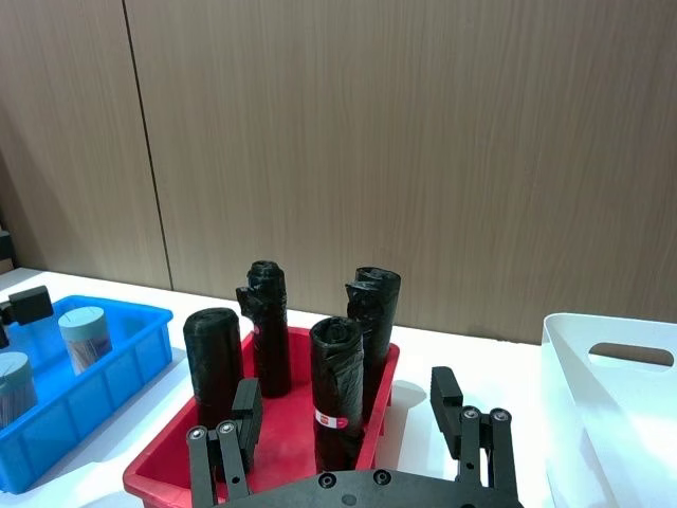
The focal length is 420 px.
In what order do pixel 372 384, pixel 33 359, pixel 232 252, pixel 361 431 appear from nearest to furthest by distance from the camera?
pixel 361 431 < pixel 372 384 < pixel 33 359 < pixel 232 252

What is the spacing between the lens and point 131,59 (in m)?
0.622

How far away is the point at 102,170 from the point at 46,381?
1.189ft

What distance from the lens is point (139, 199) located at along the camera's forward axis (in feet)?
2.325

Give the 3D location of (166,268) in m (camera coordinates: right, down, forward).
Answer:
(-0.305, 0.025, 0.744)

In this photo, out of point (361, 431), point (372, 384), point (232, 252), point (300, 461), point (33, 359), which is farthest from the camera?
point (232, 252)

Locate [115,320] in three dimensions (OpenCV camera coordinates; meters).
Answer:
(-0.300, 0.089, 0.562)

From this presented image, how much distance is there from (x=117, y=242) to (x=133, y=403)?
0.375 m

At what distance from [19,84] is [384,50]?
62.4cm

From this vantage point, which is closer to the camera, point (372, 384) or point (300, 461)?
point (300, 461)

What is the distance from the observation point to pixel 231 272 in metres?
0.705

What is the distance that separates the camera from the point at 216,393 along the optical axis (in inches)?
13.61

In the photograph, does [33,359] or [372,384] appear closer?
[372,384]

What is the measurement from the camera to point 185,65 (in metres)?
0.603

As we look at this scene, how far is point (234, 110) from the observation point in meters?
0.604

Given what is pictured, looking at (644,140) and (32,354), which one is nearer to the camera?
(644,140)

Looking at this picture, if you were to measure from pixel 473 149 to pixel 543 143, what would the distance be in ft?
0.262

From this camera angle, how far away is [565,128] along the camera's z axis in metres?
0.482

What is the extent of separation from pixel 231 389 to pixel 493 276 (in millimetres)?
384

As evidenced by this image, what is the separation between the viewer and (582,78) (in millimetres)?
461

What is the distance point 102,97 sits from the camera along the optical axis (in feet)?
2.170

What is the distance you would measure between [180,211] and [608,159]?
61.5cm

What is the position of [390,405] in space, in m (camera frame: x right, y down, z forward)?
(0.062, 0.174, 0.477)
